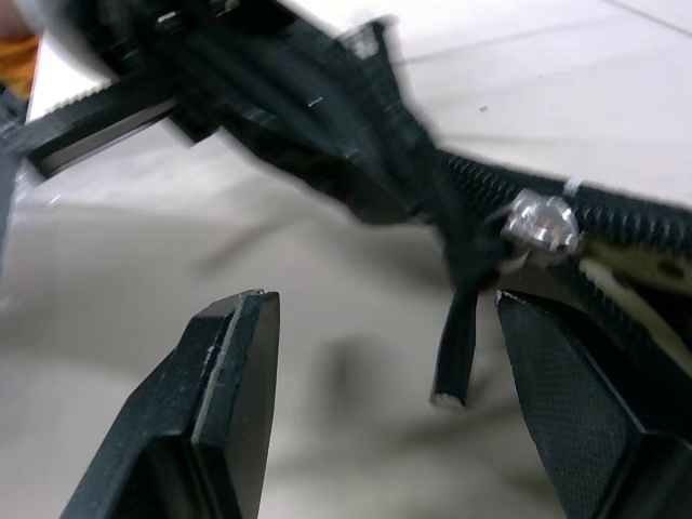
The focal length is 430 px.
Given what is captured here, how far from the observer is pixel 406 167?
0.087m

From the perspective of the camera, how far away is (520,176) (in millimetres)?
79

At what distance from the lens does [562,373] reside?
73 millimetres

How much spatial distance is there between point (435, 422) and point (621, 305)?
0.058 m

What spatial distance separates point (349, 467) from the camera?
4.10 inches

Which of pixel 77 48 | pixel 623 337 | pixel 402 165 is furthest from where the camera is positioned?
pixel 77 48

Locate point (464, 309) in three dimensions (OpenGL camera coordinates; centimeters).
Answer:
(2.5, -1.0, -8.6)

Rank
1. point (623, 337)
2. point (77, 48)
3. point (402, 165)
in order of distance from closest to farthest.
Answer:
1. point (623, 337)
2. point (402, 165)
3. point (77, 48)

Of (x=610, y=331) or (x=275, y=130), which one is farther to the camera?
(x=275, y=130)

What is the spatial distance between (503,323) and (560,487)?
1.40 inches

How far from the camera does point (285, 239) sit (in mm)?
168

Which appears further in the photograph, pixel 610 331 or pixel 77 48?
pixel 77 48

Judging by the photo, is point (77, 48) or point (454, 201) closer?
point (454, 201)

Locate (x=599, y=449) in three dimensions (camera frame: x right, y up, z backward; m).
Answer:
(0.039, -0.029, -0.063)

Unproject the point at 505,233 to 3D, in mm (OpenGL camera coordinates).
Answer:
(28, 4, -73)

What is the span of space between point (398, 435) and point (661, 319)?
0.219ft

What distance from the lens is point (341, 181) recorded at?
0.091 metres

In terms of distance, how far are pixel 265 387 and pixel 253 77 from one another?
6.6 centimetres

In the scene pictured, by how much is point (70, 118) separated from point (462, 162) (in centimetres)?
9.7

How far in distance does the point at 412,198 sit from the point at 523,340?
3.8cm

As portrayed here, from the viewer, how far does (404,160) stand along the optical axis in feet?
0.287

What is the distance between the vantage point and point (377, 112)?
9.2 centimetres

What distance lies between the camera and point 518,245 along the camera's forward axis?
72mm
